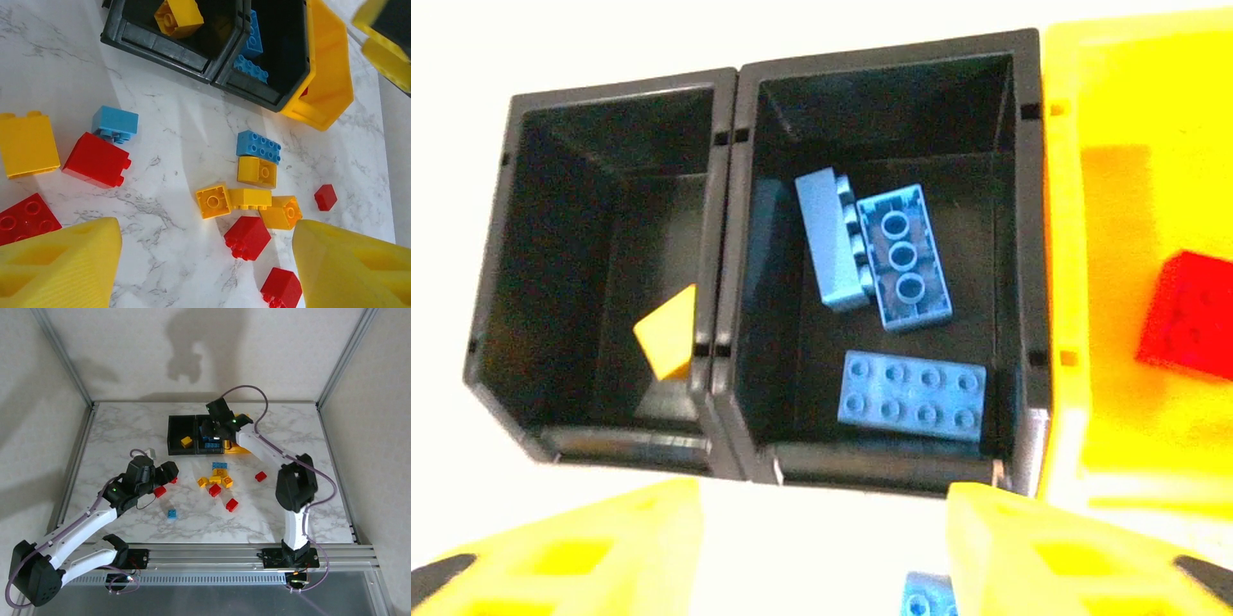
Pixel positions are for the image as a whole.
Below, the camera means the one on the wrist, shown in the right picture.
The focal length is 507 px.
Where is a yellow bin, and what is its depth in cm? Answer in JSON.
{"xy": [1130, 205], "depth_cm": 23.6}
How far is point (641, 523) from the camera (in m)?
0.07
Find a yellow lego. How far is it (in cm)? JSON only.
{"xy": [668, 331], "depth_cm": 24.8}
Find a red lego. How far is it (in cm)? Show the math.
Position in the image: (1189, 314)
Edge pixels: (1183, 371), (1204, 255)
Size in the image = sqrt((1204 - 1183)**2 + (371 - 255)**2) = 118 px
Physical size ~ 4.9 cm
Distance from the camera = focal length * physical size / size in the image = 507 * 4.9 / 118 = 21.1 cm
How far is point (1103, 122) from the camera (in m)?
0.23
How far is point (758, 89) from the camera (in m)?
0.21
